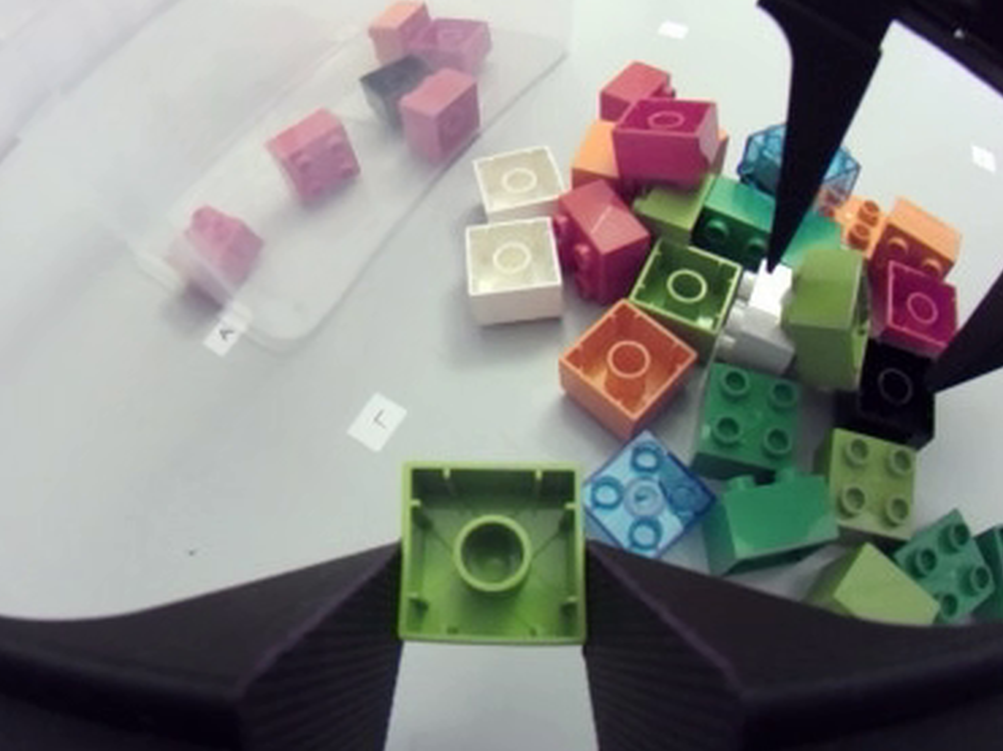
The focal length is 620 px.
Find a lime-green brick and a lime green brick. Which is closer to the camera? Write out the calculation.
Lime-green brick: pixel (494, 557), depth ≈ 10.0 cm
Lime green brick: pixel (825, 318), depth ≈ 15.5 cm
Comparison: 10.0 < 15.5
Closer to the camera: lime-green brick
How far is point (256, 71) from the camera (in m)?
0.143
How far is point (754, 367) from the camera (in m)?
0.187
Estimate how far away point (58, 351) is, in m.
0.256
